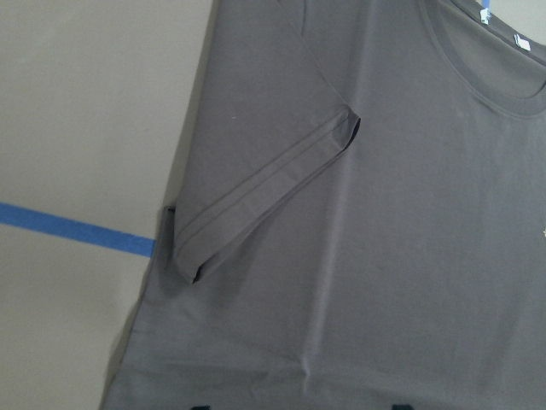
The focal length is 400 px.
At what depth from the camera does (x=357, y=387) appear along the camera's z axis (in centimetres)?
26.0

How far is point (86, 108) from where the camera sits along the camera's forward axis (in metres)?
0.22

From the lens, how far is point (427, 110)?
319mm

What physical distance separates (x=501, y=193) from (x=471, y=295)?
9.4 cm

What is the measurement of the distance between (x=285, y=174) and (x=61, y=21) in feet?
0.51

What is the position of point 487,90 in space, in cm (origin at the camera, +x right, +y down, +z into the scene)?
(19.0, -10.4, 35.1)

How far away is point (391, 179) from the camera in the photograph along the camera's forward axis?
11.60 inches

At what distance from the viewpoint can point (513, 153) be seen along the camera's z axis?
0.35m

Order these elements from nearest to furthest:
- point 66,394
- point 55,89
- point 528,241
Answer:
1. point 66,394
2. point 55,89
3. point 528,241

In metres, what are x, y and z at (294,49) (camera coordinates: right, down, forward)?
(0.015, -0.110, 0.277)

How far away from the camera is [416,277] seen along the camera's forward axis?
291 mm

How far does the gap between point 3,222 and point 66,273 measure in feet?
0.13

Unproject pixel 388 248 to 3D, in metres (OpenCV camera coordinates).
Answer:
(0.082, 0.030, 0.284)

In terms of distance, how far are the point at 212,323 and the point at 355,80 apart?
197 millimetres

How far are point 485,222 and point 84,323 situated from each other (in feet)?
0.99

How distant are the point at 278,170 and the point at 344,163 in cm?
5.2

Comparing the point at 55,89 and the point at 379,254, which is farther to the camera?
the point at 379,254

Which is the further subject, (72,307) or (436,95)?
(436,95)

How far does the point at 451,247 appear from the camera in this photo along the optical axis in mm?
308

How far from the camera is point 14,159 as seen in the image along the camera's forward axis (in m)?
0.20

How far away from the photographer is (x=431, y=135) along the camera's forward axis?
31.7cm

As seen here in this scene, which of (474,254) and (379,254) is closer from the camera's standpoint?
(379,254)

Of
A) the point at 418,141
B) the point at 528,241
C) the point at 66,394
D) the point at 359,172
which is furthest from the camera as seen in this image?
the point at 528,241
